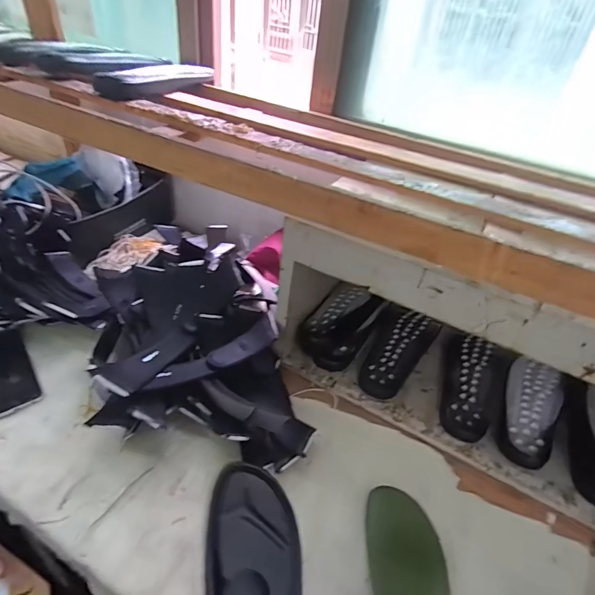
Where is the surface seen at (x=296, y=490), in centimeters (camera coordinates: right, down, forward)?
(-0.2, 24.3, 49.2)

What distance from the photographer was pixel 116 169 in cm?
81.2

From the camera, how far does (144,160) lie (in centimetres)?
52.2

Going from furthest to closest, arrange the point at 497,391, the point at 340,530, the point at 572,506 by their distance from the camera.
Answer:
the point at 497,391
the point at 572,506
the point at 340,530

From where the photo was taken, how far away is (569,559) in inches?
18.78

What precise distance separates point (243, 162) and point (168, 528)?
1.423ft

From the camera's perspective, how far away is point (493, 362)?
0.678 m

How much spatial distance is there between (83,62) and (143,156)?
280 millimetres

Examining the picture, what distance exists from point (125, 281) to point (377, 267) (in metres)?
0.398

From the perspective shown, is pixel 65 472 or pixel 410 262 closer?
pixel 410 262

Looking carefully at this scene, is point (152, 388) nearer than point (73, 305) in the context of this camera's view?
Yes

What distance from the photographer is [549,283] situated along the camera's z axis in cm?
35.8

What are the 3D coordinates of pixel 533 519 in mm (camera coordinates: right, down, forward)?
(309, 290, 509)

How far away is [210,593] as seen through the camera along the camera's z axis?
13.17 inches

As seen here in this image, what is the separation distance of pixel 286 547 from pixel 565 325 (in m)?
0.356

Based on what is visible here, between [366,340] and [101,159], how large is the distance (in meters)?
0.664

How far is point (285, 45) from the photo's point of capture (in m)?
1.123

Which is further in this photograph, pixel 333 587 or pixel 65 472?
pixel 65 472

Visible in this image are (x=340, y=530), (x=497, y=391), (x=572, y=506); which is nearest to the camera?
(x=340, y=530)

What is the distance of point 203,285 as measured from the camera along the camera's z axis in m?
0.598

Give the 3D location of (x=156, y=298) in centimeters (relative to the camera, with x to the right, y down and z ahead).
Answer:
(-22.1, 0.1, 61.2)

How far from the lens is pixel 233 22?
1.087 meters

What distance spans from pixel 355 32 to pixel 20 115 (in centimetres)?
54.7
